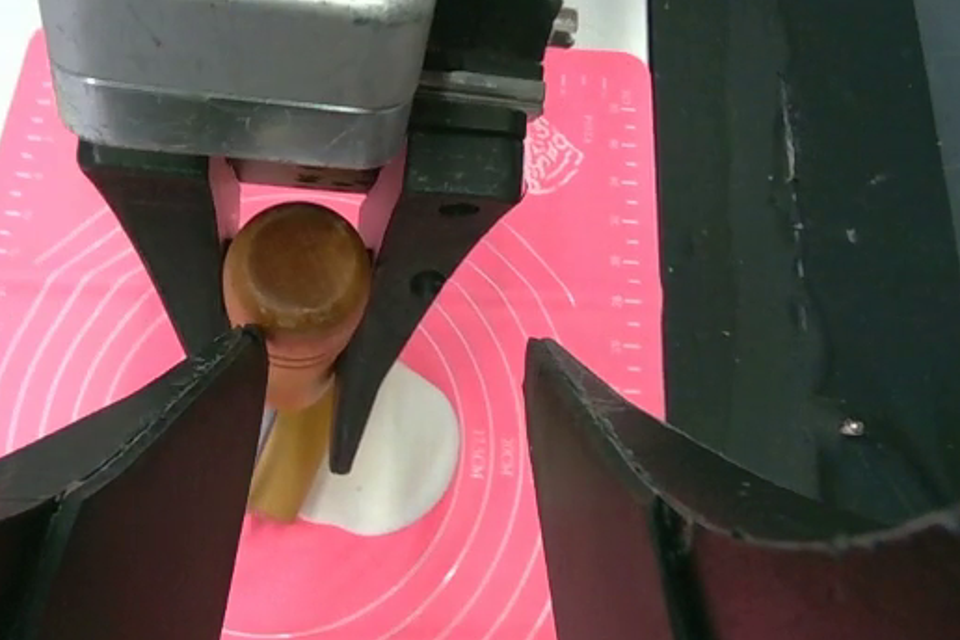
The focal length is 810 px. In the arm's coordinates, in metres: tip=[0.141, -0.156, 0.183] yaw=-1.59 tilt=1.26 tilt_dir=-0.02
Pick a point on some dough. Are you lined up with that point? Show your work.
Dough: at (371, 503)
Spot straight below the gripper: (398, 474)
Gap right in the picture ~ -0.011 m
Gap up in the picture ~ -0.010 m
Picture right, in the arm's axes = (cos(yaw), sin(yaw)) = (cos(-1.59), sin(-1.59)) = (-0.019, -1.000)
Picture up, in the arm's axes = (-sin(yaw), cos(yaw)) = (1.000, -0.019)
Move = gap right * picture right + gap up * picture up = -0.011 * (-0.019, -1.000) + (-0.010) * (1.000, -0.019) = (-0.010, 0.011) m
Target = tip + move = (0.141, -0.156) + (-0.010, 0.011) = (0.131, -0.145) m
Distance to move = sqrt((-0.010)**2 + 0.011**2) = 0.015 m
Lined up (within 0.02 m)? 0.015 < 0.02, so yes
